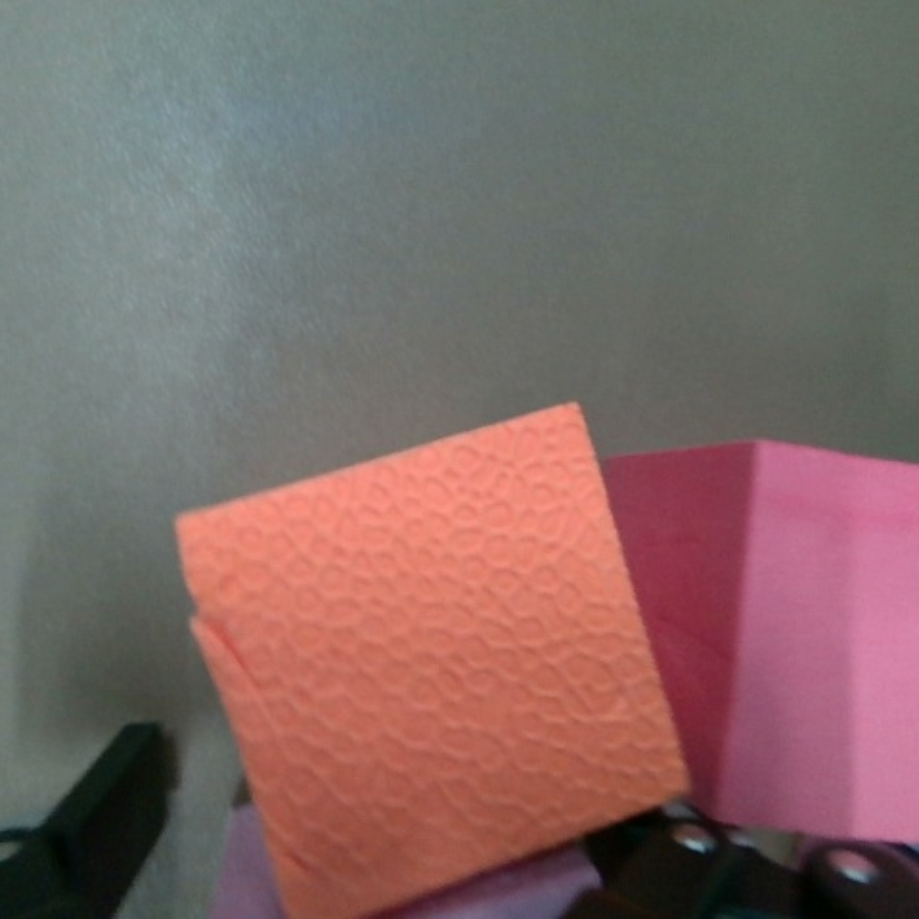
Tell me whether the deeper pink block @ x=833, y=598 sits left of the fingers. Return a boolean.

False

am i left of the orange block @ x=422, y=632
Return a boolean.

True

